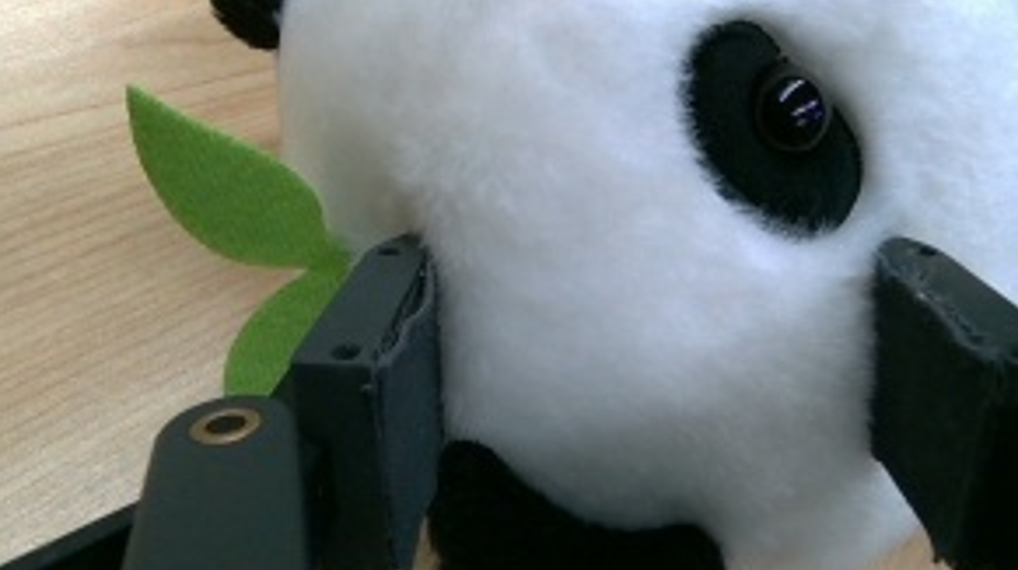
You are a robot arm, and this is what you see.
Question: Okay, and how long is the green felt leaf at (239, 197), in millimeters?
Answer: 33 millimeters

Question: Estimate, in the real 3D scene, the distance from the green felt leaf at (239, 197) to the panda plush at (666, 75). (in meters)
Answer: 0.074 meters

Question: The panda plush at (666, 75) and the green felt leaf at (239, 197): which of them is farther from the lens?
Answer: the green felt leaf

